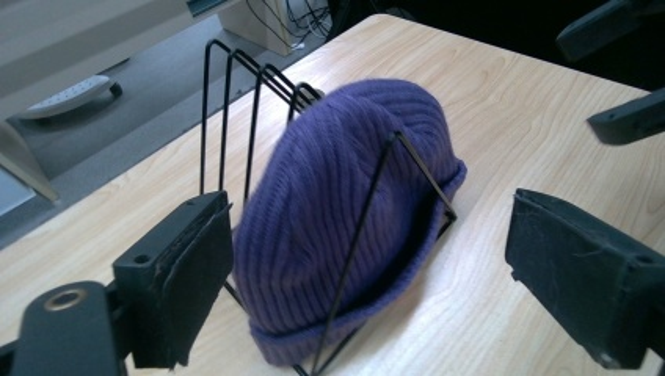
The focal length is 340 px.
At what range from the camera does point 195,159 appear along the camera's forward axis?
41.7 centimetres

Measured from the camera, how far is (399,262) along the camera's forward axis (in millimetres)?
262

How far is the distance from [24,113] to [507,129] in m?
1.859

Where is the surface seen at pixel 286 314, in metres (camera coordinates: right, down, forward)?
(-0.028, 0.075, 0.202)

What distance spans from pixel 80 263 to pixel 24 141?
156.9cm

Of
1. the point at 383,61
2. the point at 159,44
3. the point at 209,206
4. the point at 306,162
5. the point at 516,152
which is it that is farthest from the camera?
the point at 159,44

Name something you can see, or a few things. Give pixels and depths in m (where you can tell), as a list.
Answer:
- beanie (345,212): 0.177 m
- rack (226,102)

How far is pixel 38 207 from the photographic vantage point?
1194mm

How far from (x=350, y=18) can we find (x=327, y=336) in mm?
1395

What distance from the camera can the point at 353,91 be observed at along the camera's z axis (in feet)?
0.555

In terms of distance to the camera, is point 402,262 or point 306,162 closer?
point 306,162

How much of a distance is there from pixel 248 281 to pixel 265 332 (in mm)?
57

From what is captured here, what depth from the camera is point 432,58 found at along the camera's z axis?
48.8 centimetres

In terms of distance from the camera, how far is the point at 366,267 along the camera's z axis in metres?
0.219

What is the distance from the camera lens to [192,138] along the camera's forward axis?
442 millimetres

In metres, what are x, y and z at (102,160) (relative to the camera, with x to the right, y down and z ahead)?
(-0.906, -0.109, 1.330)

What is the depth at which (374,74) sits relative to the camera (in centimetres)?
48.0

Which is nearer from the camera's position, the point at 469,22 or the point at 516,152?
the point at 516,152
